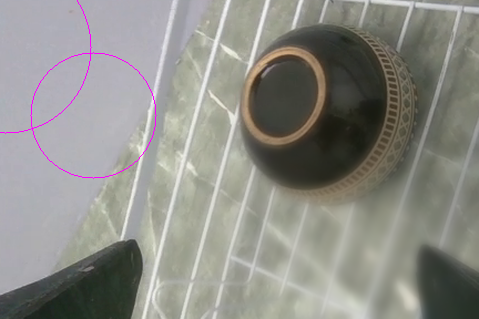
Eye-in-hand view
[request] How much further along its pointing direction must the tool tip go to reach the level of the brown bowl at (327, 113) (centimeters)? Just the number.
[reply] 11.0
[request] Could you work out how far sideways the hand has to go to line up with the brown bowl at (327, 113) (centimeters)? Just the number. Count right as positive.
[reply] +2.1
